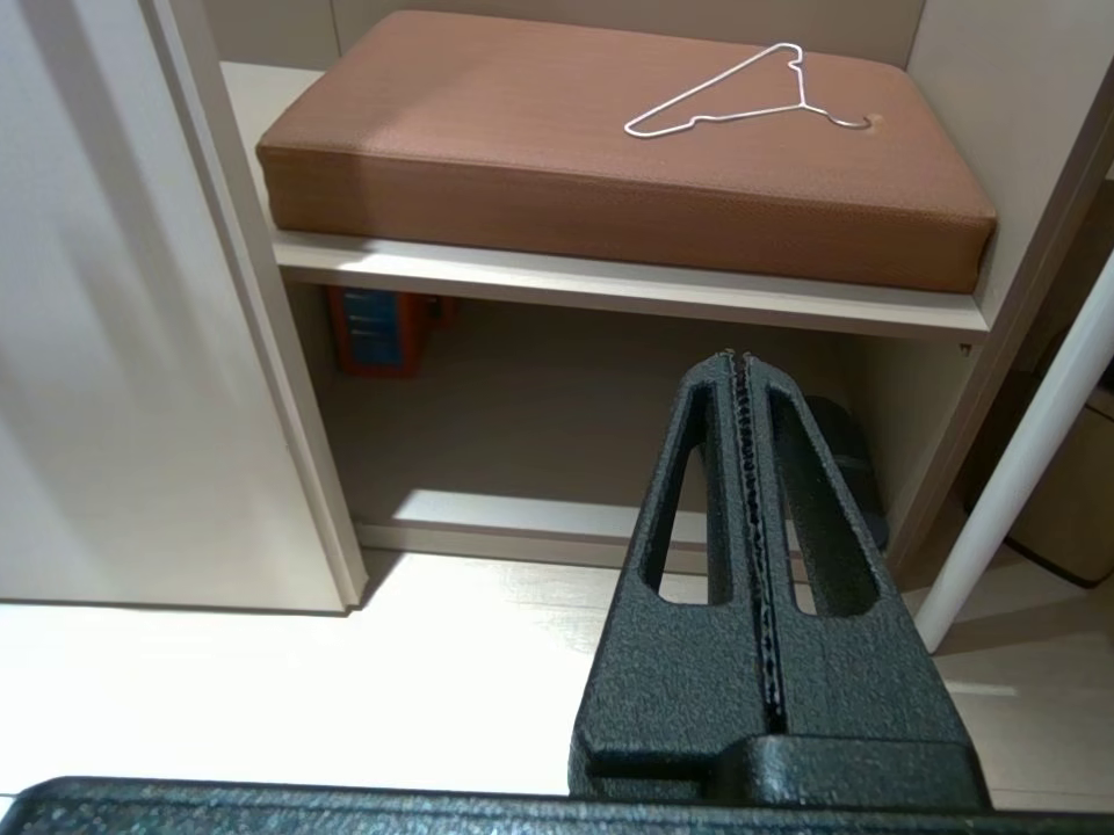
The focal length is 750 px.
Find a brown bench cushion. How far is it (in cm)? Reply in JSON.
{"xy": [450, 143], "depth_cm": 67.4}
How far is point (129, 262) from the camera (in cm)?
56.9
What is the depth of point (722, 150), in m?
0.709
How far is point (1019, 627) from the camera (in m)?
0.930
